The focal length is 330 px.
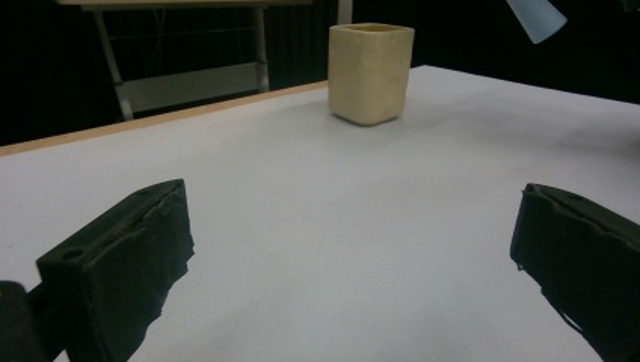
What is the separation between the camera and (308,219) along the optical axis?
0.823 ft

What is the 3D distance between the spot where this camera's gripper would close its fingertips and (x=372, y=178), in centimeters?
19.6

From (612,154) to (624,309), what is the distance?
0.391 metres

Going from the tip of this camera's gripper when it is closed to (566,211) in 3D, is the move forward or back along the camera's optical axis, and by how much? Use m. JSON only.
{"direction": "back", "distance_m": 0.037}

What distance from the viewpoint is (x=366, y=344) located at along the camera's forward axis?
0.536 feet

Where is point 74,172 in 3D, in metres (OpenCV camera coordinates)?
(-0.235, -0.008, 0.311)

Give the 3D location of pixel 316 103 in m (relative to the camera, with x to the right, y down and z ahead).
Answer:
(-0.006, -0.119, 0.498)

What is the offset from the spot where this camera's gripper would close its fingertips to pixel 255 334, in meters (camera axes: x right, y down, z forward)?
(-0.043, 0.071, 0.054)

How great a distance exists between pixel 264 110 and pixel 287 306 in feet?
1.114

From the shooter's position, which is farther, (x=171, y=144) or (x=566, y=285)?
(x=171, y=144)

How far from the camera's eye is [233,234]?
0.235m

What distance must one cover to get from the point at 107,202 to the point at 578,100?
659 millimetres

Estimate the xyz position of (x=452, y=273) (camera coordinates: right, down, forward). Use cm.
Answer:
(8.2, 5.8, 20.4)

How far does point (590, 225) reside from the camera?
7.0cm

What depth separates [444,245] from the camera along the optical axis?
22.7 centimetres

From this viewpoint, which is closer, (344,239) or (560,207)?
(560,207)

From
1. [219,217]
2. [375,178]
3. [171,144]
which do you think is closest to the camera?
[219,217]

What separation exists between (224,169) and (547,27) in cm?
33.6

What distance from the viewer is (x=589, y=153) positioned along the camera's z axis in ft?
1.164

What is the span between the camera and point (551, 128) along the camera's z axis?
417mm

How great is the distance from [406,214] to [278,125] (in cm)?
22.6

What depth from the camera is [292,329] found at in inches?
6.70

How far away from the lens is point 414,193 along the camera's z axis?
0.284 m

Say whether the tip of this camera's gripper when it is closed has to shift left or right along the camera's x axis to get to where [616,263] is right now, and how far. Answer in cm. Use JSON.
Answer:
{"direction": "right", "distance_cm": 4.9}

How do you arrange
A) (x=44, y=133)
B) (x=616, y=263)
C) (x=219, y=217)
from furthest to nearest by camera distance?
(x=44, y=133) > (x=219, y=217) > (x=616, y=263)

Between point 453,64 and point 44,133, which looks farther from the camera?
point 44,133

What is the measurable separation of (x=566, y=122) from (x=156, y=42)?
71.58 inches
